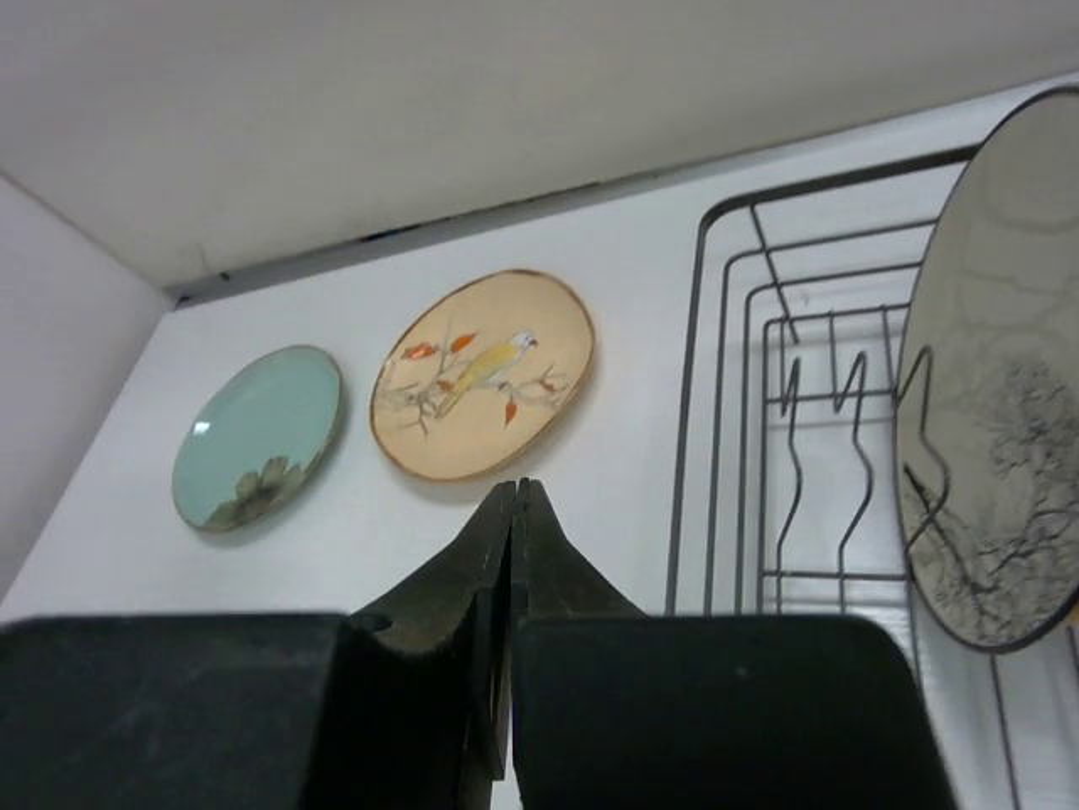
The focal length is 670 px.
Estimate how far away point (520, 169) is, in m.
0.644
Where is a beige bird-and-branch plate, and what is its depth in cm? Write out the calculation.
Pixel: (489, 367)
Edge pixels: (394, 460), (567, 287)
Apparent span = √((567 − 394)² + (460 − 287)²) = 245 px
Actual span ≈ 19.3 cm
Depth = focal length × actual span ÷ apparent span = 670 × 19.3 ÷ 245 = 52.8 cm
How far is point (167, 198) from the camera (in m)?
0.749
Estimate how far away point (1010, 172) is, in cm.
25.7
